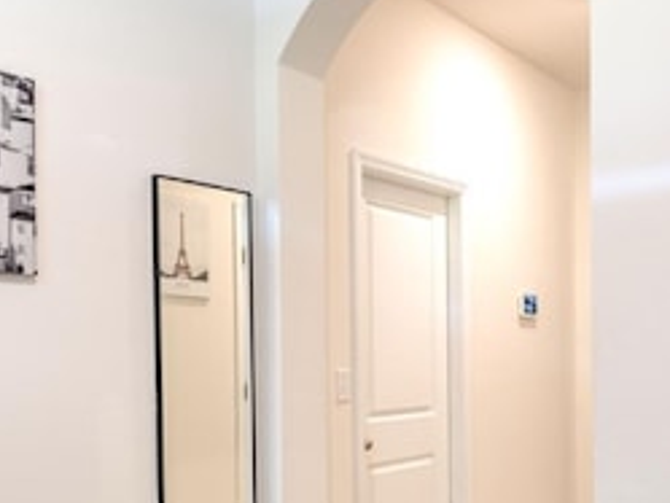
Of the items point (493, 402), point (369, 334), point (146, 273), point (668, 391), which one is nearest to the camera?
point (668, 391)

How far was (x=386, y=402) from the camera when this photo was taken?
3208 millimetres

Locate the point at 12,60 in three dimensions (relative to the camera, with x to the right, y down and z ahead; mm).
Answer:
(-785, -454, 1892)

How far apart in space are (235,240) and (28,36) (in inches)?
32.5

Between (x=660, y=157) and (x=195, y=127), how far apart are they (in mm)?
1224

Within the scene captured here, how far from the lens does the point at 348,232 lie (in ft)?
9.76

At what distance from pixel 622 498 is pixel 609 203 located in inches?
26.3

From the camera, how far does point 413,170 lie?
336cm

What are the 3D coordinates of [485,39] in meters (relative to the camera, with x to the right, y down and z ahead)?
(0.66, -0.95, 3.94)

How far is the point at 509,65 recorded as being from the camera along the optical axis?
163 inches

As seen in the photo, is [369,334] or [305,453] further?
[369,334]

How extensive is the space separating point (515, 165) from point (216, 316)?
2234 mm

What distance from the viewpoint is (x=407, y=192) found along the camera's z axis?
3.45 meters

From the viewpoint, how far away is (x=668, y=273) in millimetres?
1822

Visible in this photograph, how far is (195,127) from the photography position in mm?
2349

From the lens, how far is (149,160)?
220cm

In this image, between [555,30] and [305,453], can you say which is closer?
[305,453]

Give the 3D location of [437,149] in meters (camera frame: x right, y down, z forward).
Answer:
(0.41, -0.41, 3.53)

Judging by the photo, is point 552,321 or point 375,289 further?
point 552,321

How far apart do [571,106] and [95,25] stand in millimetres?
3270

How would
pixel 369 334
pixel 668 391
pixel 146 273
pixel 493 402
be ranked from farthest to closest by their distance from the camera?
pixel 493 402
pixel 369 334
pixel 146 273
pixel 668 391

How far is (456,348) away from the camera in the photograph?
11.9 feet

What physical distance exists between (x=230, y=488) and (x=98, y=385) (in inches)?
23.3
